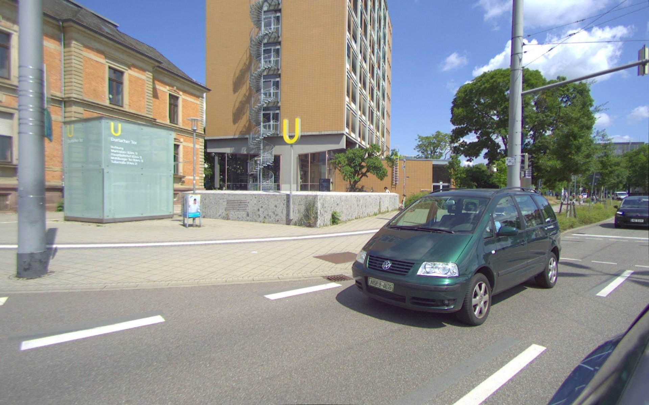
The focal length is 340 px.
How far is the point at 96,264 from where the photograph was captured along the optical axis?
23.2 feet

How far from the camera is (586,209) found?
21.0 metres

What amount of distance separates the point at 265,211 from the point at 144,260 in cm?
779

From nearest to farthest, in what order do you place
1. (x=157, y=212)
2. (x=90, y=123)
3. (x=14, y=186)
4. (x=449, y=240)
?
(x=449, y=240), (x=90, y=123), (x=157, y=212), (x=14, y=186)

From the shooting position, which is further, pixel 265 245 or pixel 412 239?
pixel 265 245

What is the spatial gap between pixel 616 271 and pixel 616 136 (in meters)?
25.6

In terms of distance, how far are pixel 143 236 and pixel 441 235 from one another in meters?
9.41

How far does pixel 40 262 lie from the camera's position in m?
6.25

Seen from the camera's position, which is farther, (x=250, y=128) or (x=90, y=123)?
(x=250, y=128)

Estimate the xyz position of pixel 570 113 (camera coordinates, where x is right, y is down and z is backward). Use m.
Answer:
(13.99, -4.60, -18.77)

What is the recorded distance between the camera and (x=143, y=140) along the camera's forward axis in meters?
15.0

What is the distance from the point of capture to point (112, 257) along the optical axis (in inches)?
304

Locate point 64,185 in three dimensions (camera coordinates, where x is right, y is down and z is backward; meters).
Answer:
(-11.22, -0.54, -14.72)

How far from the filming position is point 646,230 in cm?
1545

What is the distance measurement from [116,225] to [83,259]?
239 inches

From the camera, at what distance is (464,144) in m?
58.1

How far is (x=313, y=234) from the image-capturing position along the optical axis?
11786 mm

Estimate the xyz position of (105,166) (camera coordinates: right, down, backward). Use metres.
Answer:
(-8.66, -1.24, -13.57)

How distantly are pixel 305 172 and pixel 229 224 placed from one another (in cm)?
3194

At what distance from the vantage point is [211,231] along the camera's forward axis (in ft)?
38.4

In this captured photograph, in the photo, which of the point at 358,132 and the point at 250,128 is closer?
the point at 250,128

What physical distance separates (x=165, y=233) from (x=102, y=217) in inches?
167

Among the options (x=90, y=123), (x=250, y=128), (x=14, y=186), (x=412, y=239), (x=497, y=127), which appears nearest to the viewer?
(x=412, y=239)
